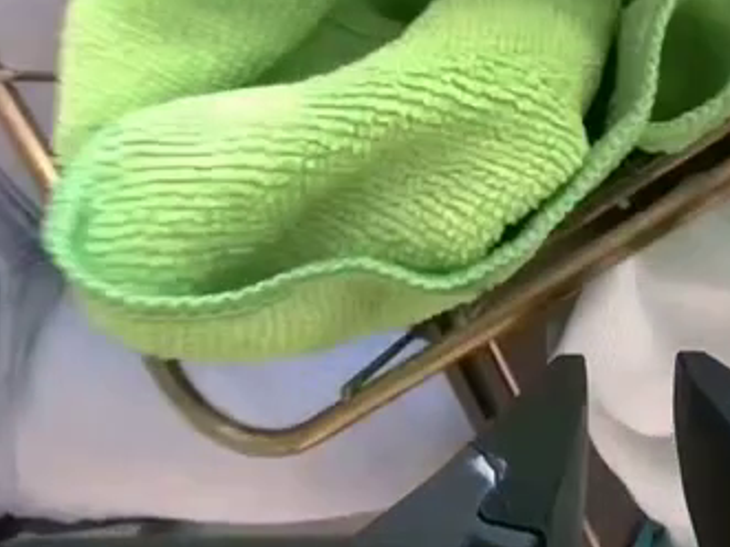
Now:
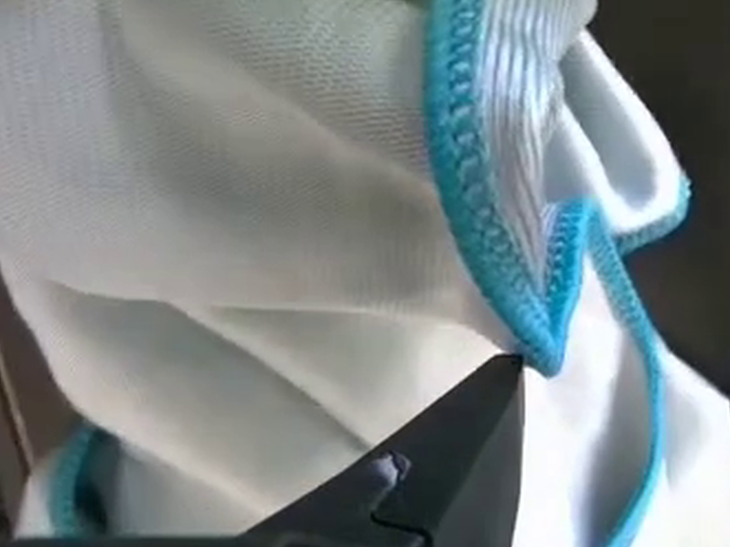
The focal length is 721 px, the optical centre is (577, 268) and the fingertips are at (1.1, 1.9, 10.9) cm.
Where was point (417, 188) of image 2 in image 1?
out of view
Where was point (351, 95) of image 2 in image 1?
out of view
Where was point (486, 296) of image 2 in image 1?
out of view
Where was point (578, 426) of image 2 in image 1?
out of view
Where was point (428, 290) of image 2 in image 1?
out of view
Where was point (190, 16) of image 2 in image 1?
[682, 273]
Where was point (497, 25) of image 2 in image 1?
out of view
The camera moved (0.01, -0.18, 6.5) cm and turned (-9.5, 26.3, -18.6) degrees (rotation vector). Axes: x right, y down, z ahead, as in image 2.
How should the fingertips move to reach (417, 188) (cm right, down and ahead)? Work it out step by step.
Same point in image 1: out of view, so can't triangulate
Depth by eye ≈ 10.8 cm
Right of the camera = (x − centre x) × depth / focal length = (417 − 577) × 10.8 / 721 = -2.4 cm
Down from the camera = (y − centre y) × depth / focal length = (188 − 268) × 10.8 / 721 = -1.2 cm
From the fingertips = (right, down, depth) − fingertips = (-2.4, -1.2, 10.8) − (1.1, 1.9, 10.9) = (-3.5, -3.1, -0.1) cm
If I closed now, would that point be between the fingertips? no
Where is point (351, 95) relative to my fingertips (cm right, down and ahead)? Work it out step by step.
Same point in image 1: out of view, so can't triangulate
Depth by eye ≈ 10.3 cm
Right of the camera = (x − centre x) × depth / focal length = (351 − 577) × 10.3 / 721 = -3.2 cm
Down from the camera = (y − centre y) × depth / focal length = (95 − 268) × 10.3 / 721 = -2.5 cm
From the fingertips = (right, down, depth) − fingertips = (-3.2, -2.5, 10.3) − (1.1, 1.9, 10.9) = (-4.3, -4.4, -0.6) cm
If I closed now, would that point be between the fingertips? no
